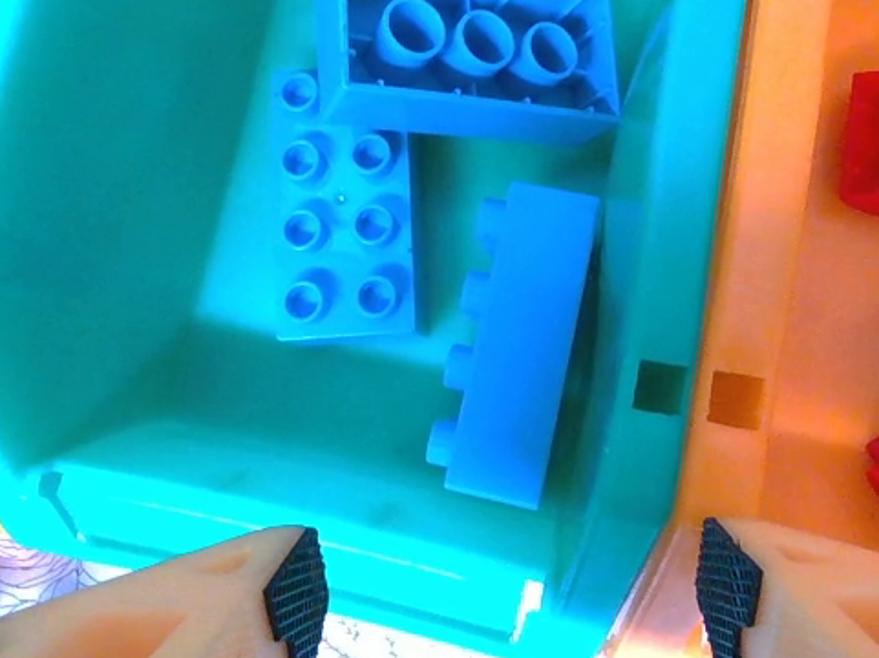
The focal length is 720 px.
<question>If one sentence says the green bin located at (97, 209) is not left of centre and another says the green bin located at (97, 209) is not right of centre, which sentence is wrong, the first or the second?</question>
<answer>the first</answer>
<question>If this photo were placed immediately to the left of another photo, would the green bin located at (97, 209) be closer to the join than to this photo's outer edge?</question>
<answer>no</answer>
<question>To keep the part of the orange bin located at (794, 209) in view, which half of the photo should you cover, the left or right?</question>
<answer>left</answer>
